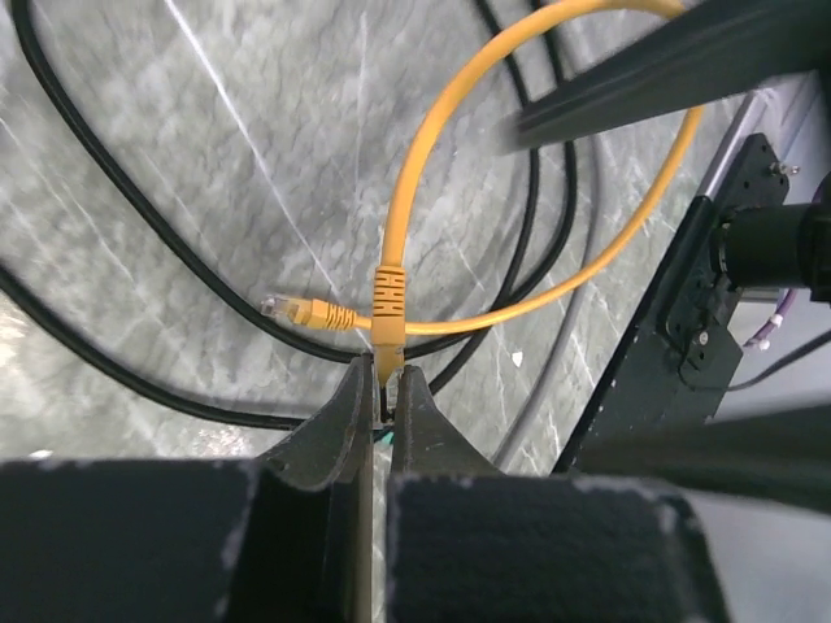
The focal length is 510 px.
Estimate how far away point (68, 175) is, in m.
0.20
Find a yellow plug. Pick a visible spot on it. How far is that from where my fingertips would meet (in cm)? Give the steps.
Where the fingertips would meet: at (393, 375), depth ≈ 14.9 cm
Yellow plug: at (309, 312), depth ≈ 23.4 cm
Forward = object depth - fingertip depth = 23.4 - 14.9 = 8.5 cm
Right of the fingertips ≈ -4.2 cm
Down from the fingertips ≈ -1.9 cm
Straight-line distance = √(forward² + right² + down²) = √(8.5² + (-4.2)² + (-1.9)²) = 9.7 cm
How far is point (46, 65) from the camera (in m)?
0.19
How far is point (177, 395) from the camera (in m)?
0.22
